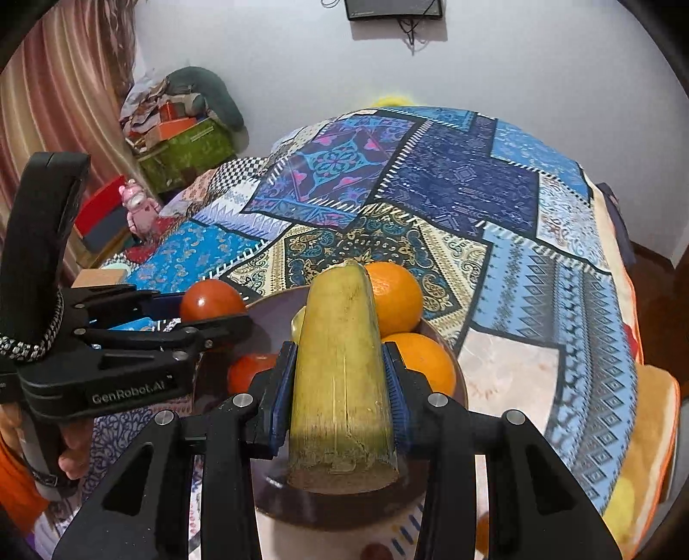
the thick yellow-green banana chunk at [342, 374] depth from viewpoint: 9 cm
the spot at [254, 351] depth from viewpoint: 19 cm
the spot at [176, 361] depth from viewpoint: 9 cm
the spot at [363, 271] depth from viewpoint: 14 cm
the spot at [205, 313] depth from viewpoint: 15 cm
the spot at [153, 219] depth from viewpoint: 76 cm
